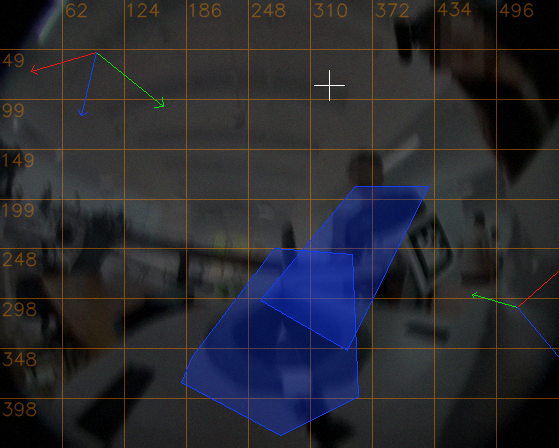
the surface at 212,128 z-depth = 2.7 m.
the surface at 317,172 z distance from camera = 3.2 m.
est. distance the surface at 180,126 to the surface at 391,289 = 4.3 m.
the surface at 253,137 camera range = 3.0 m.
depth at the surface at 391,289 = 0.1 m.
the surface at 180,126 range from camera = 2.5 m.
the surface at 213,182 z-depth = 4.8 m.
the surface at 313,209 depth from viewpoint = 3.4 m.
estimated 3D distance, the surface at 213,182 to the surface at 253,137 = 2.6 m.
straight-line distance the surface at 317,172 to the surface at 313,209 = 0.9 m.
